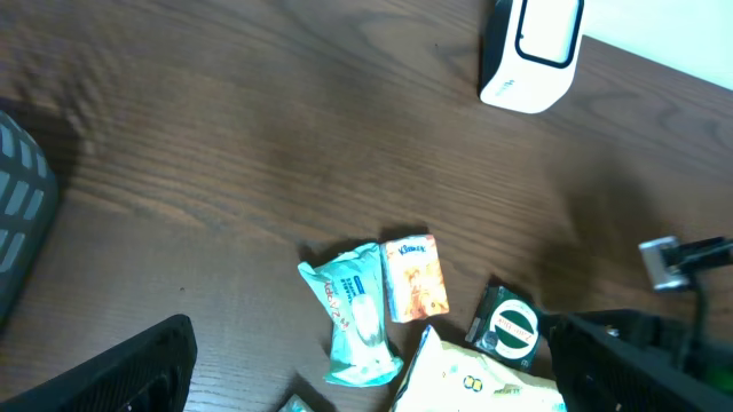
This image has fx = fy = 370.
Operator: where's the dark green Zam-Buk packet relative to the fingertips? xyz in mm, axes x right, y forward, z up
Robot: (129, 262, -91)
